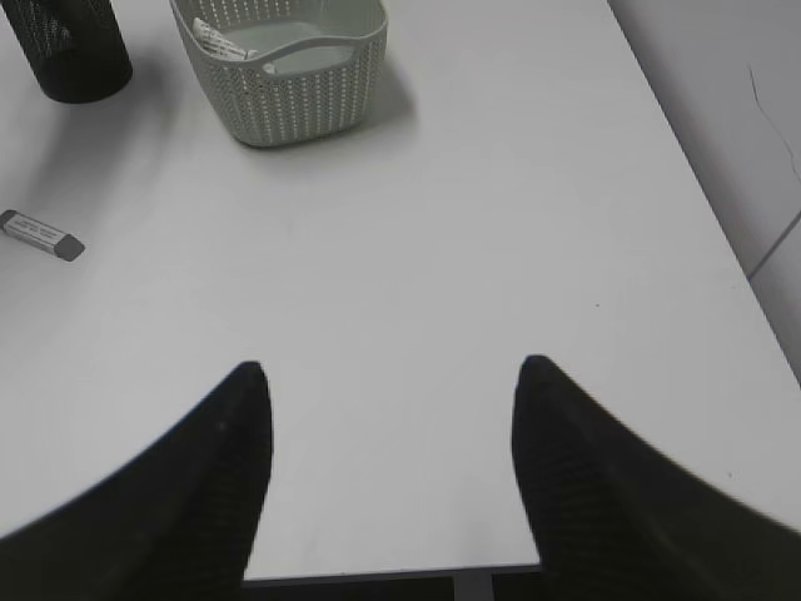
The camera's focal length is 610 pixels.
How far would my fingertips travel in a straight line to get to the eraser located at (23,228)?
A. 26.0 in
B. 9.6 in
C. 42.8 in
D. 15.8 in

D

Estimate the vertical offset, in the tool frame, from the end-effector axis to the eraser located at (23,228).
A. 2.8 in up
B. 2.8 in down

B

